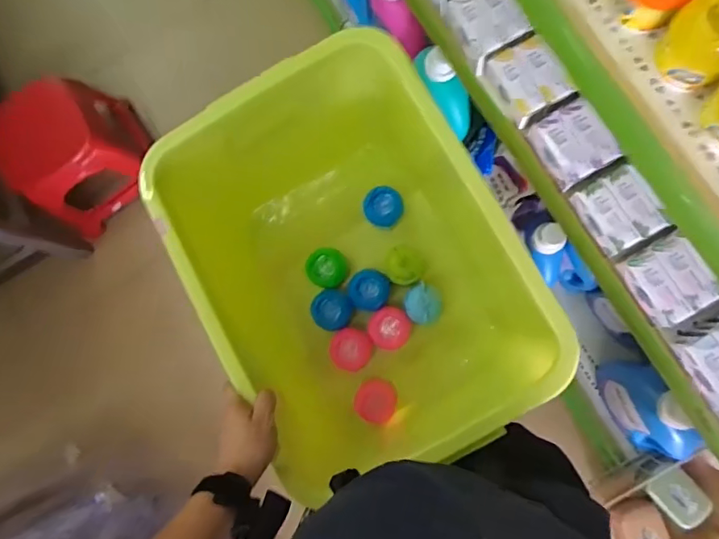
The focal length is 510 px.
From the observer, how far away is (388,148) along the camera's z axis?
834 mm

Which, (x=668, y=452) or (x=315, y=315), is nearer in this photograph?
(x=315, y=315)

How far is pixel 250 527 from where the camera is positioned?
0.521 m

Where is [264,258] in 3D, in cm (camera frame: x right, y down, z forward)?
(-15.0, -1.7, 80.6)

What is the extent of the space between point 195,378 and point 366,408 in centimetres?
131.3

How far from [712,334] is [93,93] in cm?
133.6

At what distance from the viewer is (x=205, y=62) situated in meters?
1.819

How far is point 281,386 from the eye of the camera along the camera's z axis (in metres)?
0.827

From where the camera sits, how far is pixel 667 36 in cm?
44.4

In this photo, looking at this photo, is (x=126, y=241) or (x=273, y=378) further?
(x=126, y=241)

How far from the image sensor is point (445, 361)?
813 millimetres

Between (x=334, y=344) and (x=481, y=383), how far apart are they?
24.0 centimetres

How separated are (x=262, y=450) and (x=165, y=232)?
0.295m

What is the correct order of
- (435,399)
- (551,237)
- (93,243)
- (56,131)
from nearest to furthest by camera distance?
(435,399), (551,237), (56,131), (93,243)

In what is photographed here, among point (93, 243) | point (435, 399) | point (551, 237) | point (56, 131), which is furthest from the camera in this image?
point (93, 243)

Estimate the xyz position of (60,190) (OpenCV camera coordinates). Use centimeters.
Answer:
(-71.7, -18.8, 121.6)

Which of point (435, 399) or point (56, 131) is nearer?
point (435, 399)

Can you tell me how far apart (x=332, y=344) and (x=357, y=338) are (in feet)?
0.140

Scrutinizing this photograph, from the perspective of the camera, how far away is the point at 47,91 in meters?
1.126

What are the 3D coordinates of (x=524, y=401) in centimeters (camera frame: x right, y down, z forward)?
(18.4, 14.7, 56.5)

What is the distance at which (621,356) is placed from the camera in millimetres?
1057

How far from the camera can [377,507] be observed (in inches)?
16.00

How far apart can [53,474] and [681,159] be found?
1.080 meters
